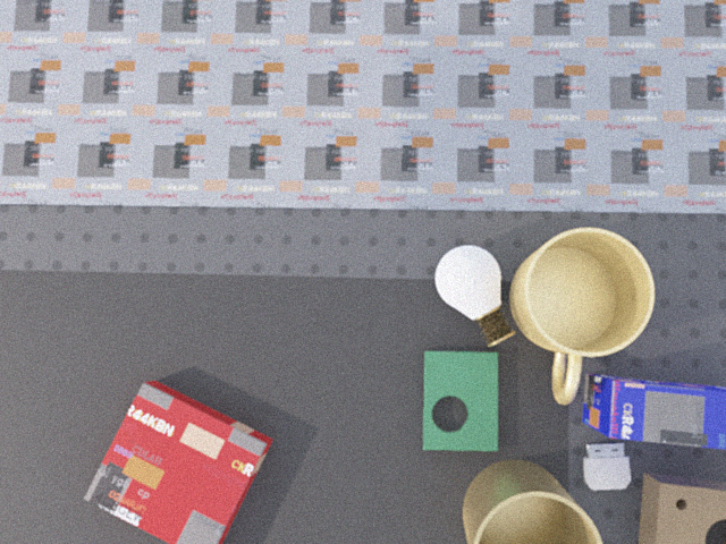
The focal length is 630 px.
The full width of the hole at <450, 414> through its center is 1.2 inches.
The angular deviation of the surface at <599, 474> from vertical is 90 degrees.
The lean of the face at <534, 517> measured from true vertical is 90 degrees.
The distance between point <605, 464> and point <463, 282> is 7.7 inches.
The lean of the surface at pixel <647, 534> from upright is 0 degrees.
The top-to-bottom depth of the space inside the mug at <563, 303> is 3.3 inches.
